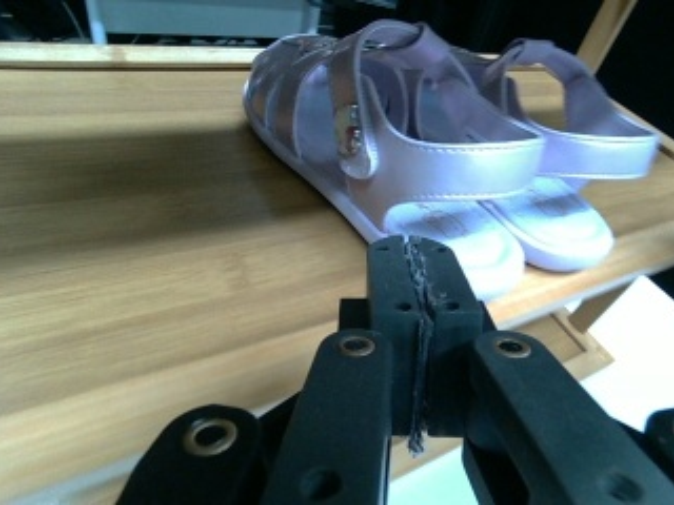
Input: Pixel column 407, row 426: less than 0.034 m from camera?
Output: no
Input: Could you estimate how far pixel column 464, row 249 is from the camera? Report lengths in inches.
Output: 6.8 in
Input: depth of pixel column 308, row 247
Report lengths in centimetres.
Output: 18.1 cm
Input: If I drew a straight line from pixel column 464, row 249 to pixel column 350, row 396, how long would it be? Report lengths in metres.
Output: 0.123 m
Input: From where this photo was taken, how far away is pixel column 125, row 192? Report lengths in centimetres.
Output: 18.3 cm
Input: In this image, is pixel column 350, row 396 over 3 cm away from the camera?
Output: yes
